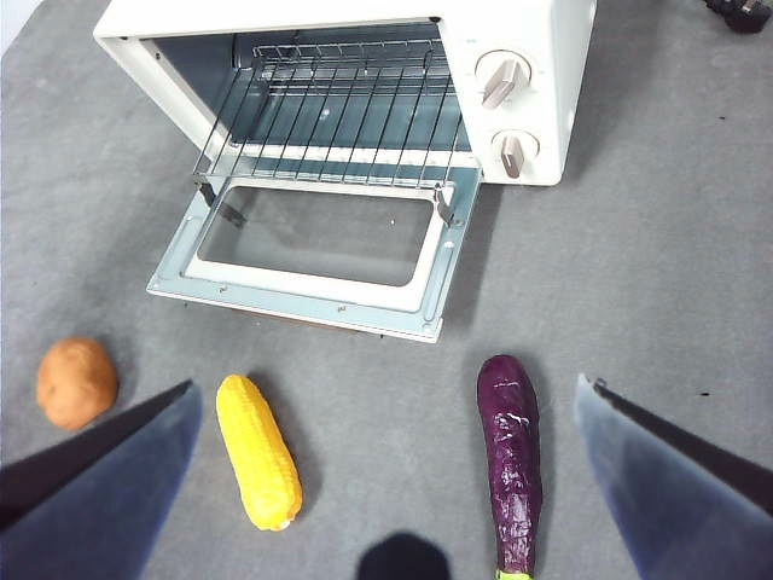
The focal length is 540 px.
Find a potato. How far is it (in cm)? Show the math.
Pixel: (77, 381)
Endpoints: (51, 347), (99, 415)
Size in pixels = √((99 − 51)² + (415 − 347)²) = 83 px
True size ≈ 7.8 cm
Depth = focal length × true size / size in pixels = 540 × 7.8 / 83 = 50.7 cm
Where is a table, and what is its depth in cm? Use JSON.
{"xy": [678, 302], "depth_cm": 41.2}
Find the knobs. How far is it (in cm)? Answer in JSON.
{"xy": [503, 80], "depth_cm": 34.9}
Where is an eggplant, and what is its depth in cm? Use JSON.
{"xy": [512, 459], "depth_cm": 36.6}
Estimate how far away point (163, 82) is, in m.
0.478
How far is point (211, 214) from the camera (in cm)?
54.3
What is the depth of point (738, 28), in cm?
49.2
